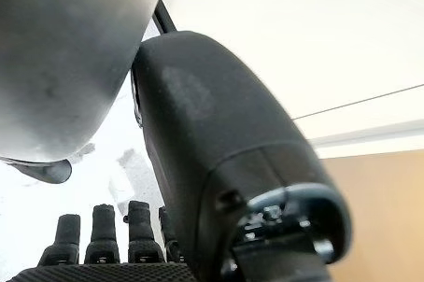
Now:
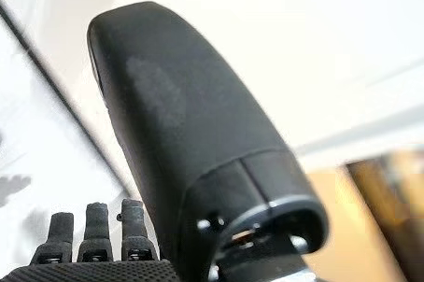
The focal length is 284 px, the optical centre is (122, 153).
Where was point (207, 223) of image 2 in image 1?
on the gripper
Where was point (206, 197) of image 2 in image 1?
on the gripper
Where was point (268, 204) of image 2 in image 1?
on the gripper
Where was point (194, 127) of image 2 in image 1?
moved
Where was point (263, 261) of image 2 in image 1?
on the gripper
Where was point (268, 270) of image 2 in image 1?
on the gripper
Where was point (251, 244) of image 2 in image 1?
on the gripper
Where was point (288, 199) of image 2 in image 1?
on the gripper
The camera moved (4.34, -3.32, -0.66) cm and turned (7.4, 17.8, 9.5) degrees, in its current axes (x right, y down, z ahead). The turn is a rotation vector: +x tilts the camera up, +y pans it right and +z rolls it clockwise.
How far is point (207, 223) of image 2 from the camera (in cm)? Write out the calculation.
Same point in image 1: it moves with the camera, so can't triangulate
Depth ≈ 4.8 cm
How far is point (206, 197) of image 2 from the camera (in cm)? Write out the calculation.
Same point in image 1: it moves with the camera, so can't triangulate
Depth ≈ 4.7 cm
